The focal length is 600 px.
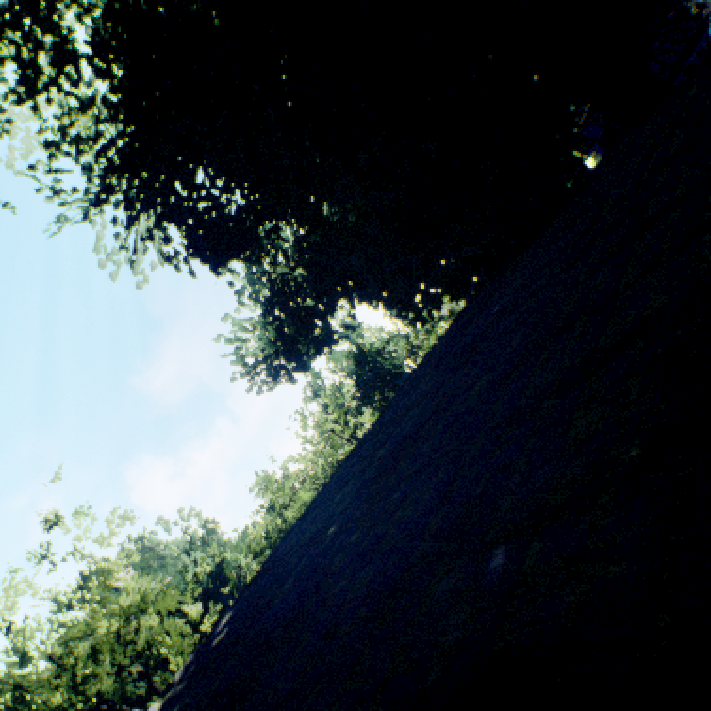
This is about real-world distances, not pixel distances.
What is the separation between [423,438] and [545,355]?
165 centimetres

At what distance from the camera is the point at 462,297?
18.6 metres

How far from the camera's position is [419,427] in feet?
24.2

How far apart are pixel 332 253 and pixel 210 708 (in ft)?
40.7

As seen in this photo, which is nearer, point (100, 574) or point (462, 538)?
point (462, 538)

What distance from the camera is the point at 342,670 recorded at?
332cm

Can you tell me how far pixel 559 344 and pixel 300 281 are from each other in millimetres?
11010

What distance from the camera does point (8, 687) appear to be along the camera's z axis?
65.9 ft

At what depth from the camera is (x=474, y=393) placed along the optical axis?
6.64 m

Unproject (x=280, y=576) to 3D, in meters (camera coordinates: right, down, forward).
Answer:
(-0.84, 2.50, 6.53)

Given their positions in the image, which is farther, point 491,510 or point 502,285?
point 502,285

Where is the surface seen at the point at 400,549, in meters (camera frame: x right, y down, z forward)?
(0.33, 1.41, 4.29)

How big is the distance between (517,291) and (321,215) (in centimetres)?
795

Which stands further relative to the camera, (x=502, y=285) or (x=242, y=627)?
(x=502, y=285)

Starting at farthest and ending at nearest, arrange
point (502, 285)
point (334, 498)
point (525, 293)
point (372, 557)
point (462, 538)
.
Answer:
point (502, 285) > point (525, 293) > point (334, 498) > point (372, 557) > point (462, 538)

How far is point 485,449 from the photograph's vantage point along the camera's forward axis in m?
4.74

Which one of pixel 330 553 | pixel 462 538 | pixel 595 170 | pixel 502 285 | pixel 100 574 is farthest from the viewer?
pixel 100 574

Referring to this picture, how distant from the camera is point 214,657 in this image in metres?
5.77

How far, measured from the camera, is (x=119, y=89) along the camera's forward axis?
13.0m

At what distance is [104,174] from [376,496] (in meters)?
10.8

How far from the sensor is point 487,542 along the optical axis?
11.0 feet

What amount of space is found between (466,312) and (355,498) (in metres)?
7.64

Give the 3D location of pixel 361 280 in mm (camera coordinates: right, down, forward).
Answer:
(94, -1770, 15291)
